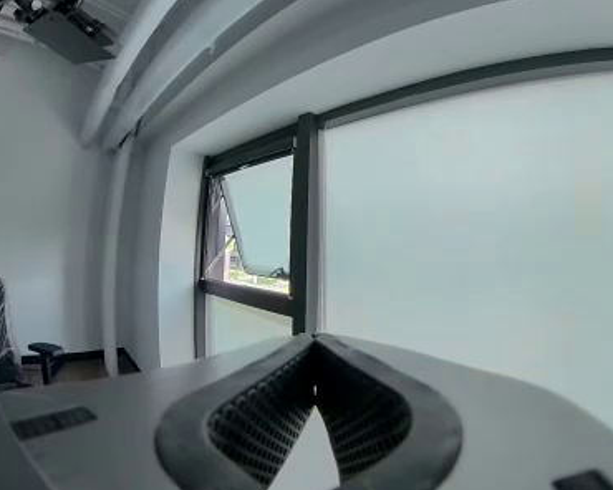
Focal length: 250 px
Q1. Would you say the surface at (277, 196) lies more than 1900 mm from where the camera is?
A) Yes B) No
A1. B

Q2. What's the depth of the surface at (342, 282) in this frame?
A) 1896 mm B) 1059 mm
A2. B

Q3. If you measured straight from the surface at (146, 242) to the surface at (512, 278) with a ruler, what would you get?
A) 2040 mm B) 1318 mm
A3. A

Q4. In terms of distance from the camera, does the surface at (527, 283) exceed the surface at (269, 303)?
A) No B) Yes
A4. A

